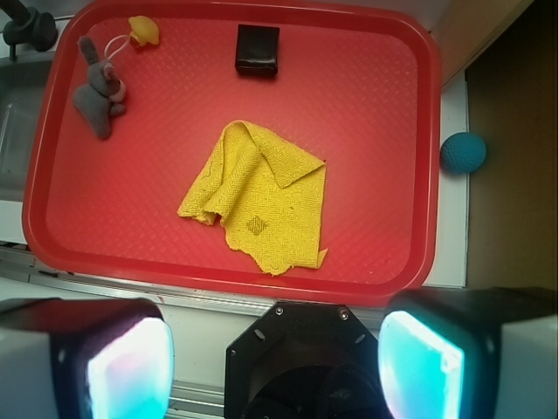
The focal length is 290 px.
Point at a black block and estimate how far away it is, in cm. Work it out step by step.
Location: (258, 49)
Endpoints: (255, 76), (259, 26)
Apparent size = √((259 − 255)² + (76 − 26)²) = 50 px
Actual size ≈ 5.1 cm
Depth = focal length × actual size / apparent size = 290 × 5.1 / 50 = 29.6 cm
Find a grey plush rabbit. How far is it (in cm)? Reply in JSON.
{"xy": [100, 92], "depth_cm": 27.8}
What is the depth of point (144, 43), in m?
0.306
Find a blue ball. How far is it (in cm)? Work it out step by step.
Location: (463, 154)
Endpoints: (440, 153), (486, 153)
Apparent size = 486 − 440 = 46 px
Actual size ≈ 4.4 cm
Depth = focal length × actual size / apparent size = 290 × 4.4 / 46 = 27.7 cm
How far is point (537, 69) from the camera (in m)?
0.206
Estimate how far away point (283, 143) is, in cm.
29.1
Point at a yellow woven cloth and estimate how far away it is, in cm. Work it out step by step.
Location: (261, 196)
Endpoints: (205, 165), (320, 232)
Apparent size = √((320 − 205)² + (232 − 165)²) = 133 px
Actual size ≈ 13.5 cm
Depth = focal length × actual size / apparent size = 290 × 13.5 / 133 = 29.4 cm
